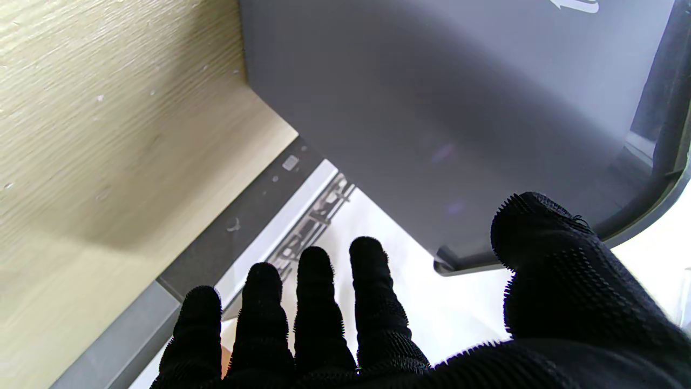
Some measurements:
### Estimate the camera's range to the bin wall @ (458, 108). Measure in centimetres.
About 15 centimetres

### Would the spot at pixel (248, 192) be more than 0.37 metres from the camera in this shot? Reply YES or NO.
YES

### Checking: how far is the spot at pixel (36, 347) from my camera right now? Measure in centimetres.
About 28 centimetres

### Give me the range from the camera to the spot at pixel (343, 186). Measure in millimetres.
About 497 millimetres

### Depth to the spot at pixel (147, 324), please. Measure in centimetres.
About 40 centimetres

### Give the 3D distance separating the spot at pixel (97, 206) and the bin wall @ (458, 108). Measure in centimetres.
About 26 centimetres

